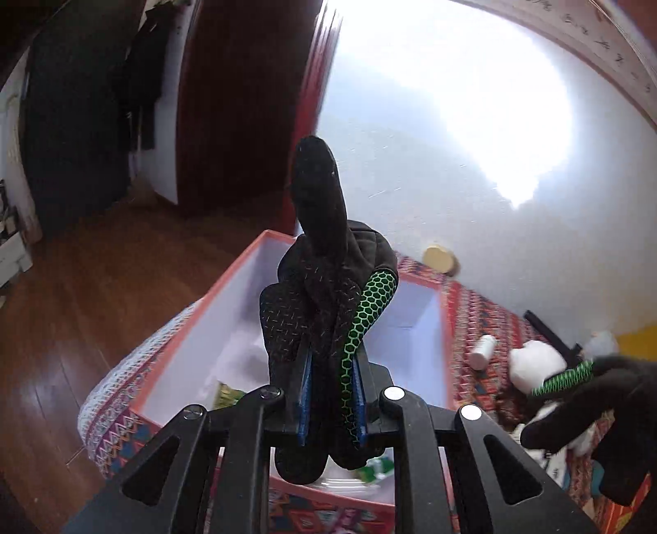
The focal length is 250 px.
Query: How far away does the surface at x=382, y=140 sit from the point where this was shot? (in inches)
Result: 25.0in
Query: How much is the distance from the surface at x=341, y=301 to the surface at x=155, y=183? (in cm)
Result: 190.3cm
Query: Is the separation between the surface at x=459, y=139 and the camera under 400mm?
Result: No
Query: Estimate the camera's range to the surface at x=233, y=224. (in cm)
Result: 153.2cm
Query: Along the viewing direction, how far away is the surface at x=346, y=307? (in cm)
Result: 10.9cm
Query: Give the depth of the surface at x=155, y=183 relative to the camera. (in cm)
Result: 139.1cm
